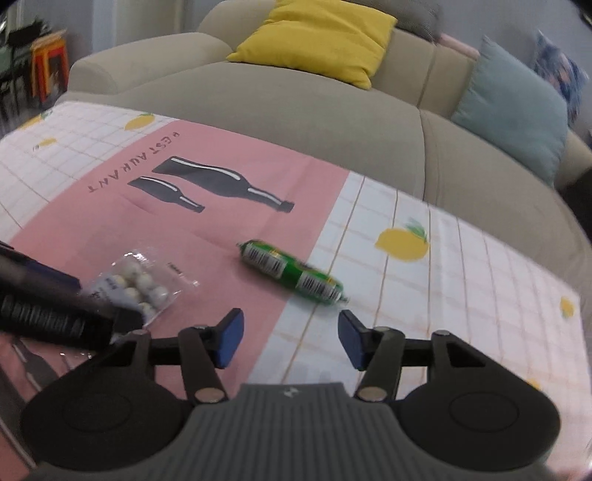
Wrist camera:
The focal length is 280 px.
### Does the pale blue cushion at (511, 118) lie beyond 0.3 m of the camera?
yep

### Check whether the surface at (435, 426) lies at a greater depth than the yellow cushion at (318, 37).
nope

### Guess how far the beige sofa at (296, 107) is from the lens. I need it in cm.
48.2 cm

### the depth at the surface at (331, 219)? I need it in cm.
28.4 cm

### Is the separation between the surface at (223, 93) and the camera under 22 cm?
nope

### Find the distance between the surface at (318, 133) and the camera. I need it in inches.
17.0 in

